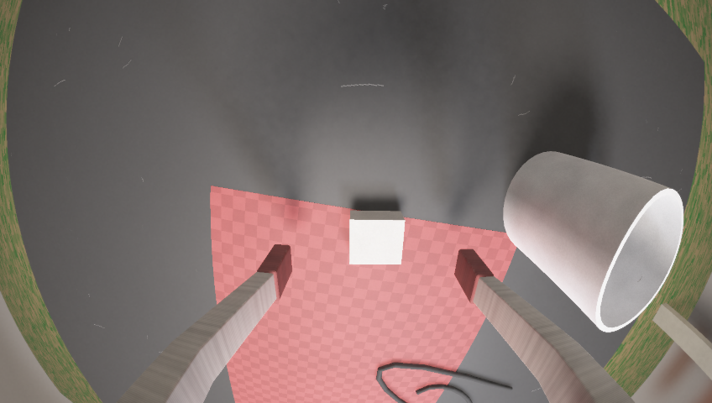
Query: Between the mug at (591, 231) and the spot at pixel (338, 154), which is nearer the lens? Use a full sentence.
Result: Measured from the camera, the closer of the spot at pixel (338, 154) and the mug at (591, 231) is the mug at (591, 231).
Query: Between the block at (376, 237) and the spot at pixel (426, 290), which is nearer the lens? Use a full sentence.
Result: Measured from the camera, the closer of the spot at pixel (426, 290) and the block at (376, 237) is the block at (376, 237).
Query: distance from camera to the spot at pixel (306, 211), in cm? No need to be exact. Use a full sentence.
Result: The depth of the spot at pixel (306, 211) is 18 cm.
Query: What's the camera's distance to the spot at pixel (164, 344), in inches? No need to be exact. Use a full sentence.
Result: In camera coordinates, the spot at pixel (164, 344) has a depth of 9 in.
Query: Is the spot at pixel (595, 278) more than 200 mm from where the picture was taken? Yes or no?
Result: no
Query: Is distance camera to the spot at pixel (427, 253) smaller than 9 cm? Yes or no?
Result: no
